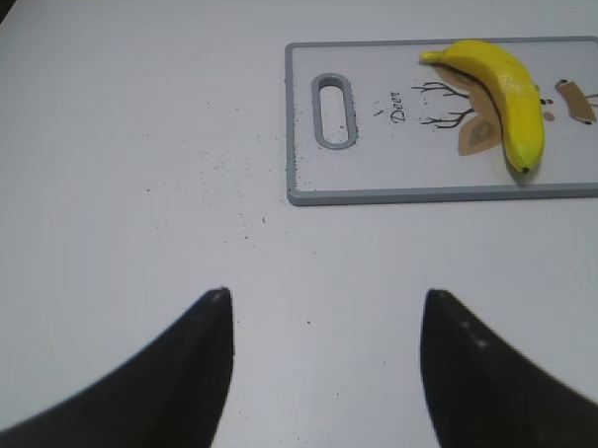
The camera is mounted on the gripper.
lateral correction for the banana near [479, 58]: right
the banana depth: 48.7 cm
